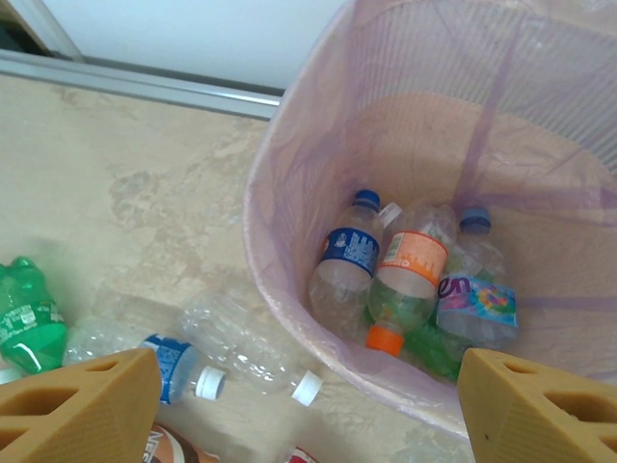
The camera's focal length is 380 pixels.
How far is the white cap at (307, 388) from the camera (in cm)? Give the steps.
Physical size ~ 3.0 cm
Edge pixels: (300, 401), (316, 375)
Size in pixels = sqrt((316 - 300)**2 + (401 - 375)**2) = 31 px
Depth = focal length * physical size / size in pixels = 380 * 3.0 / 31 = 36.8 cm
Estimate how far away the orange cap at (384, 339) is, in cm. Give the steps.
Physical size ~ 3.2 cm
Edge pixels: (368, 334), (401, 345)
Size in pixels = sqrt((401 - 368)**2 + (345 - 334)**2) = 35 px
Depth = focal length * physical size / size in pixels = 380 * 3.2 / 35 = 34.7 cm
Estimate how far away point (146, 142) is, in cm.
53.7
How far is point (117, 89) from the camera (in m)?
0.570
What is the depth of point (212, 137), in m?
0.537
